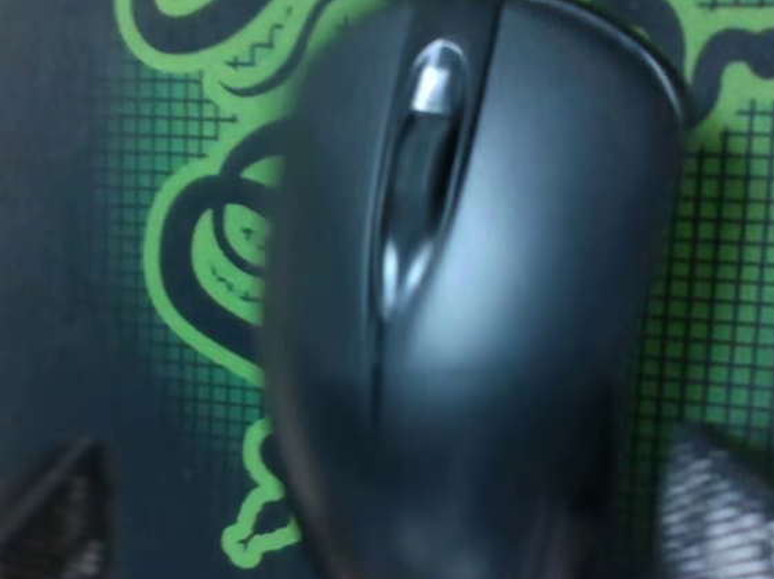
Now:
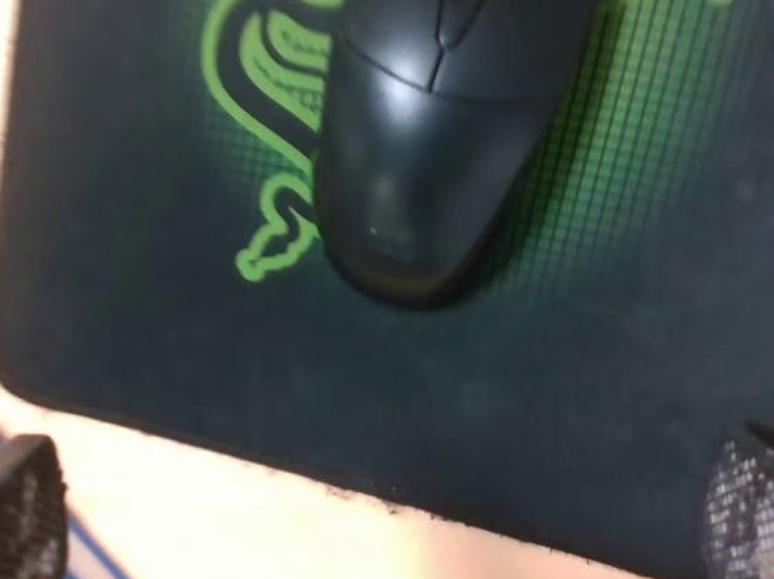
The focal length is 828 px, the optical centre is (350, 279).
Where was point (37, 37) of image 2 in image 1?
out of view
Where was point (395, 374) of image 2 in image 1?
out of view
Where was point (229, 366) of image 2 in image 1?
out of view
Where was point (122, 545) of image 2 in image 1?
out of view
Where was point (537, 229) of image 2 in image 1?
[646, 469]
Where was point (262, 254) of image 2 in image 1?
[255, 530]
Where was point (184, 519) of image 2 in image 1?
out of view
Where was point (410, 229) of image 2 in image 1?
[443, 529]
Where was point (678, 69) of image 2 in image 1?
out of view
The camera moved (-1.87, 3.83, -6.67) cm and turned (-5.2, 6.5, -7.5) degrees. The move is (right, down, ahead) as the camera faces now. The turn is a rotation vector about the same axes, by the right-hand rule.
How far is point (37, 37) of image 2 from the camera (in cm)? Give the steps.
Match in image 1: out of view, so can't triangulate
Estimated depth ≈ 23.9 cm
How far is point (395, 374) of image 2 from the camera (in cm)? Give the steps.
Match in image 1: out of view, so can't triangulate
Estimated depth ≈ 23.3 cm
